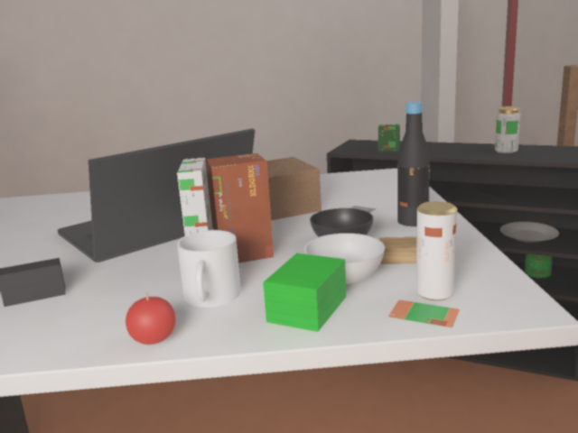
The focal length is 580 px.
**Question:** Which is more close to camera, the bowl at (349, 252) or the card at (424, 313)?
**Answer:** card

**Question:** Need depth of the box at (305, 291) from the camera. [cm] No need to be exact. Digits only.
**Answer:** 75

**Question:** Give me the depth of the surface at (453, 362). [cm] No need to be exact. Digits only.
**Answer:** 214

